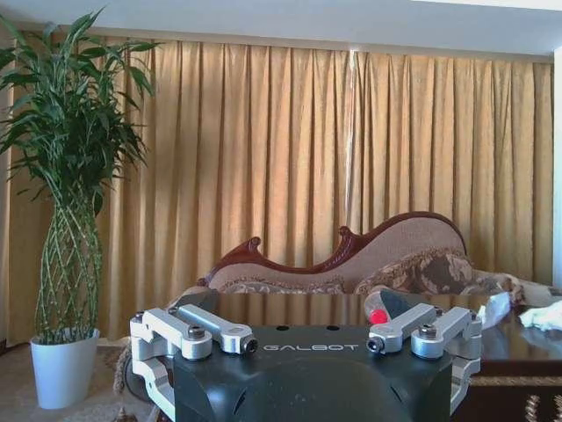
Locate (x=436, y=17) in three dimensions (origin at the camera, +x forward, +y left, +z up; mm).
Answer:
(2108, -951, 1217)

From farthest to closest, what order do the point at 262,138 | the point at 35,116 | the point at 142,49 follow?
the point at 262,138
the point at 142,49
the point at 35,116

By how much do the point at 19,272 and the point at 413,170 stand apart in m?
3.105

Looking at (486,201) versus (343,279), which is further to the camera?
(486,201)

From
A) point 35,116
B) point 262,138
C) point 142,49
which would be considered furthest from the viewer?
point 262,138

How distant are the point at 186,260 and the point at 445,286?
1.811m

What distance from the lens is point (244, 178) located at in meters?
2.684

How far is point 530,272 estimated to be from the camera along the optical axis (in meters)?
2.806

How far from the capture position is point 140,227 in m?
2.596

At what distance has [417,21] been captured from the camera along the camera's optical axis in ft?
7.087

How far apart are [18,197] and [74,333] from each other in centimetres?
124.8

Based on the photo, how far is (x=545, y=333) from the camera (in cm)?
67.2

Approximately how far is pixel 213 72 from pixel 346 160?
1.233 meters

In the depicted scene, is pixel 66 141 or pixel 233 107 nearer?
pixel 66 141

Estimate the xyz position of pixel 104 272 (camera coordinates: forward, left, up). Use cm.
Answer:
(257.7, 133.2, -42.4)

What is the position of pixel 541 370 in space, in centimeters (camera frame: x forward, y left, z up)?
(55.3, -41.7, -25.0)

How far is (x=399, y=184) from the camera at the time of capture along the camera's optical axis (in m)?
2.801

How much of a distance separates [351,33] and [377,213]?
1331mm

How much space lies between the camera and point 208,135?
8.737 ft

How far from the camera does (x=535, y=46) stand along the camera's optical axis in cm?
245.1

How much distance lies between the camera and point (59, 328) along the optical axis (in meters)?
1.883

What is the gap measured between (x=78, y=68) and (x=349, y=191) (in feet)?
6.459

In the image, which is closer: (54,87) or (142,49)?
(54,87)
